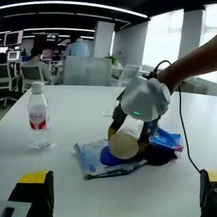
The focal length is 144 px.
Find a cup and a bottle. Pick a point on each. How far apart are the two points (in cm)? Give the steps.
Cup: pixel (123, 143), depth ~ 33.2 cm
Bottle: pixel (38, 115), depth ~ 30.1 cm
Offset across the image ~ 21.6 cm
Depth offset = 33.2 - 30.1 = 3.1 cm
Straight-line distance = sqrt(offset across the image**2 + depth offset**2) = sqrt(21.6**2 + 3.1**2) = 21.8 cm
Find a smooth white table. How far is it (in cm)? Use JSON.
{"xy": [95, 202], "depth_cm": 22.8}
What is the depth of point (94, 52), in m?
5.156
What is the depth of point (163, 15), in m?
3.523
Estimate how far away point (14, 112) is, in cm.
50.6
